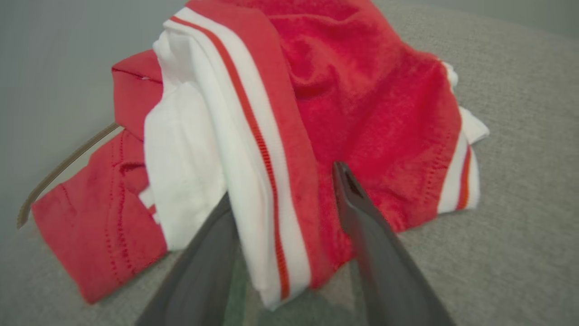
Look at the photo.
When you look at this photo, can you tell me which of the two, the spot at pixel (425, 34) or the spot at pixel (469, 215), is positioned farther away from the camera that took it?
spot at pixel (425, 34)
How far does the spot at pixel (70, 306) lie from the point of view of this shot in centimetres? Number only.
9.1
Tell me the distance between the camera and the spot at pixel (447, 299). In centimetres, please. Number only.
7.6
Give the depth of the spot at pixel (507, 193) relative to the camera. In centimetres, please. Number only.
9.4
Has the spot at pixel (448, 279) got more than 3 centimeters of space between it and the camera? True or false?
true
depth of the spot at pixel (531, 217)
In centimetres, please. Number only.
8.7
What distance separates the spot at pixel (448, 279) from the spot at pixel (425, 34) in centimetres? Number only.
19.0
